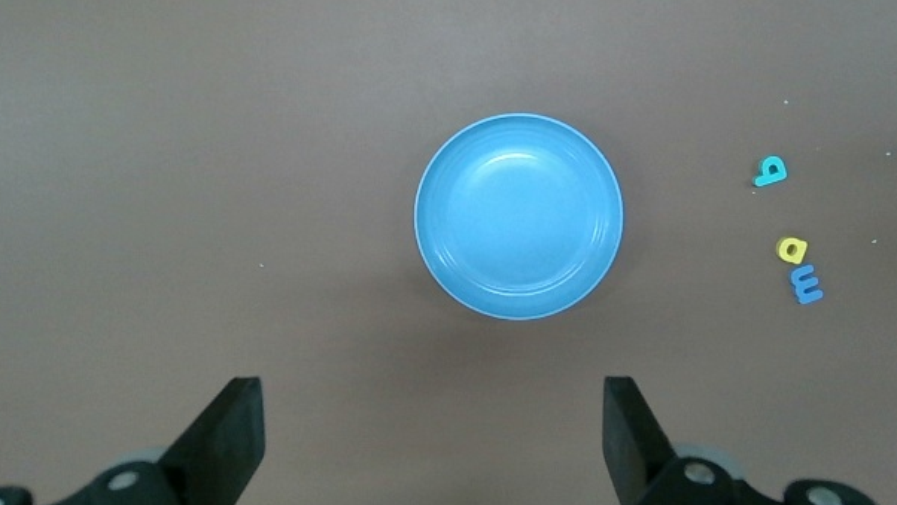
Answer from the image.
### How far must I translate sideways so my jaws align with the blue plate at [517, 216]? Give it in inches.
2.2 in to the right

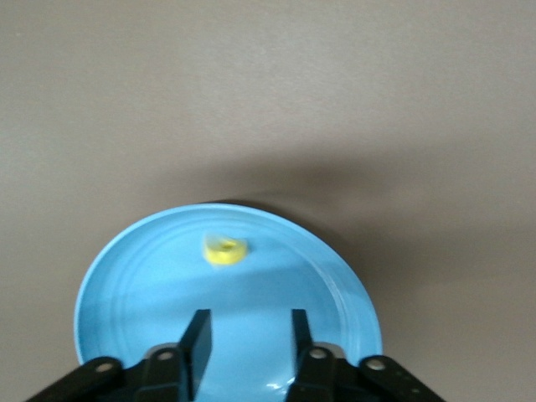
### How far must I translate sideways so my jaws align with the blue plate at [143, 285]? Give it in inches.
3.0 in to the left

